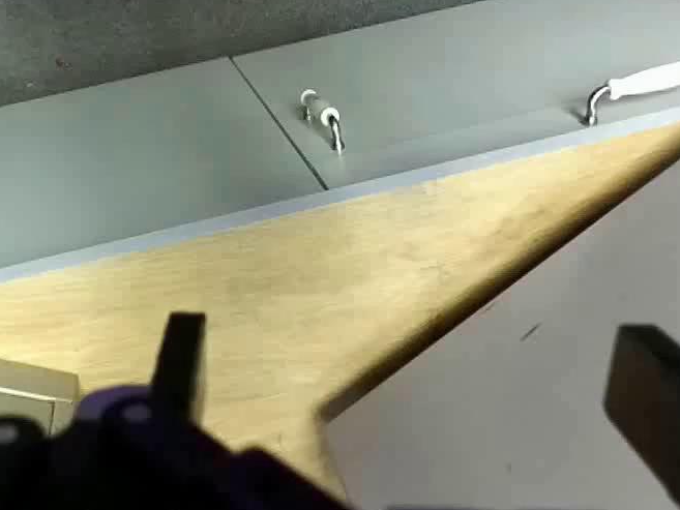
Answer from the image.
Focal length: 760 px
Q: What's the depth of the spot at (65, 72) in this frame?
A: 51.2 inches.
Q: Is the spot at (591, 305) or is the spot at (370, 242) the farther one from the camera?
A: The spot at (370, 242).
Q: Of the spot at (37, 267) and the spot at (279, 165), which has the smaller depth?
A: The spot at (37, 267).
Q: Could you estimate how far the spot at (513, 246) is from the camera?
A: 24.2 inches.
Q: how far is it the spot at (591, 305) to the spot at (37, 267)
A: 15.1 inches.
